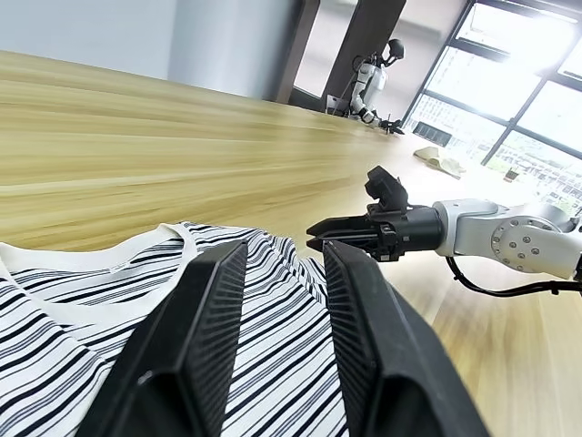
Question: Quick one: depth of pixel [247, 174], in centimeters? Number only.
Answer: 48.7

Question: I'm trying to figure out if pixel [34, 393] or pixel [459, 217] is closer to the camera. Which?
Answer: pixel [34, 393]

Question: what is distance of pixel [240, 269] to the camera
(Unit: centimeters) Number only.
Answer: 9.2

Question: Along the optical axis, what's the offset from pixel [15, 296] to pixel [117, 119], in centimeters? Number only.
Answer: 29.4

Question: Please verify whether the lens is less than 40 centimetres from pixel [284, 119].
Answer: No

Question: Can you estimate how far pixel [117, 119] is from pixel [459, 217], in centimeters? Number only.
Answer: 53.8

